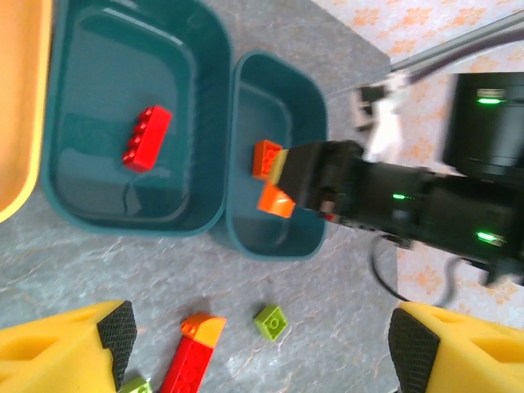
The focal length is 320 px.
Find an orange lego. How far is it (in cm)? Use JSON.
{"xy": [266, 149], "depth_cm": 42.9}
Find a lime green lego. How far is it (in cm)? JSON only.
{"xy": [272, 322], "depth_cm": 41.9}
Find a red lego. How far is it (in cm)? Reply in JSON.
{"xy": [144, 145], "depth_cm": 31.0}
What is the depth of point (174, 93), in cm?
37.0
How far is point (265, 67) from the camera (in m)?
0.402
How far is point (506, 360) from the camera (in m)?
0.068
